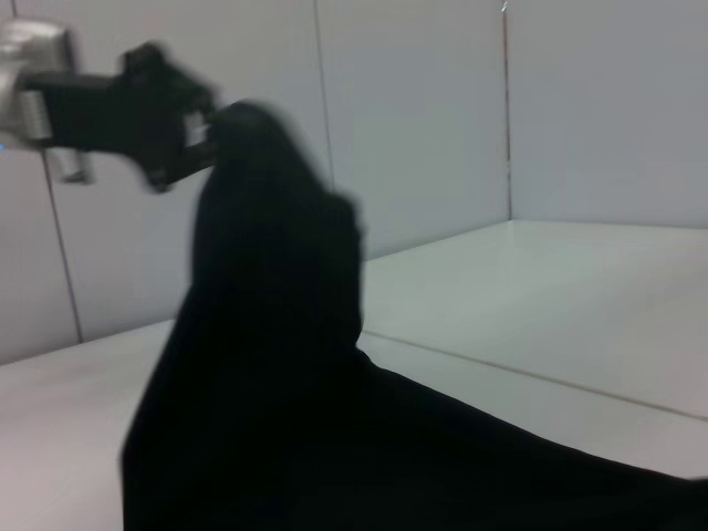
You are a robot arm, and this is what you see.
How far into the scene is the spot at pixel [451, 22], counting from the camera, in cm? ~107.8 centimetres
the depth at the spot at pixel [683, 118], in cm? ~98.6 centimetres
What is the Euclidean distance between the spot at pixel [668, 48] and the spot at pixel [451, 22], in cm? ~32.4 centimetres
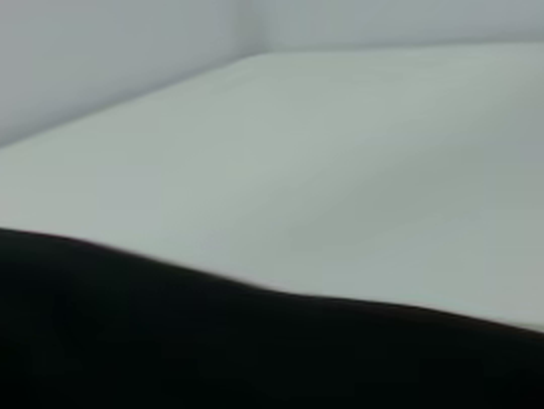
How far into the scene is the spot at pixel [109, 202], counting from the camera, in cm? ~82.2 centimetres
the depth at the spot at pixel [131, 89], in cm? ~114.3 centimetres
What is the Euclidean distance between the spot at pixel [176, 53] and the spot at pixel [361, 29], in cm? ~19.7 centimetres
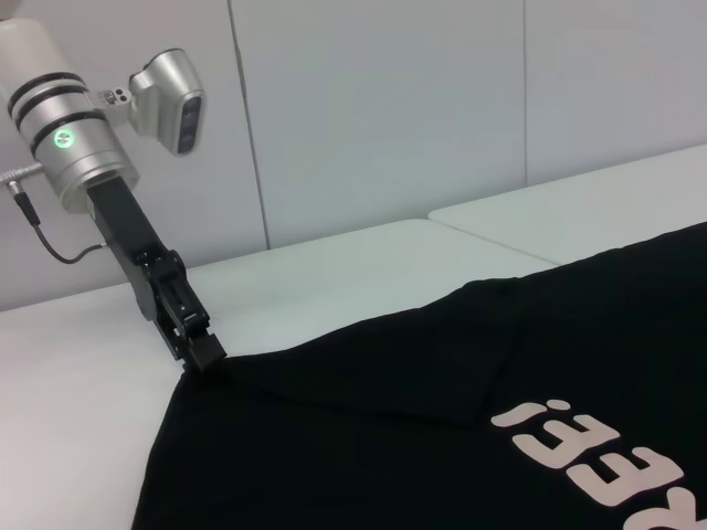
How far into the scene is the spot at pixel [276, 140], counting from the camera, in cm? ~77.8 centimetres
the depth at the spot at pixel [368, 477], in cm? ~36.0 centimetres
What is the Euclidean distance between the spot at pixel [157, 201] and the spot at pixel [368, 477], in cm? ~48.1 centimetres
